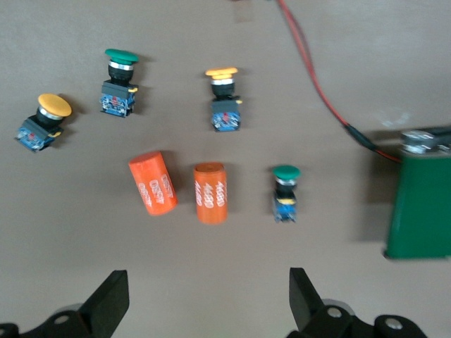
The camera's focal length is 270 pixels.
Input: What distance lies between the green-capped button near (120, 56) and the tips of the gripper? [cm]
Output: 28.7 cm
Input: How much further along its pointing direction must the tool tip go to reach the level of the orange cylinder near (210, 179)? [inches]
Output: 8.1 in
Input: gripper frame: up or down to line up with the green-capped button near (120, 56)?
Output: up
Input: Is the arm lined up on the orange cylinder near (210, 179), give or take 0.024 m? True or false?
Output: false
